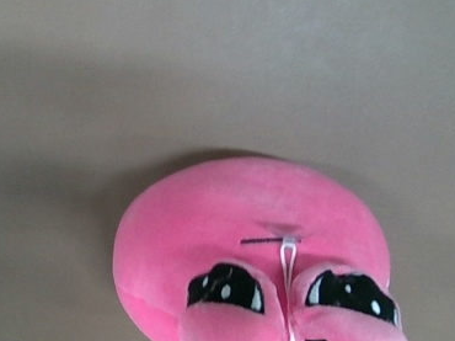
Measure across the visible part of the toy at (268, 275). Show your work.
Real size ≈ 17.2 cm
Opposite edges: (124, 307), (386, 250)
Apparent size = sqrt((386 - 124)^2 + (307 - 250)^2) = 268 px
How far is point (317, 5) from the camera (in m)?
0.345
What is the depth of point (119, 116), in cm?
36.5
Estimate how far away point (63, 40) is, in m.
0.350
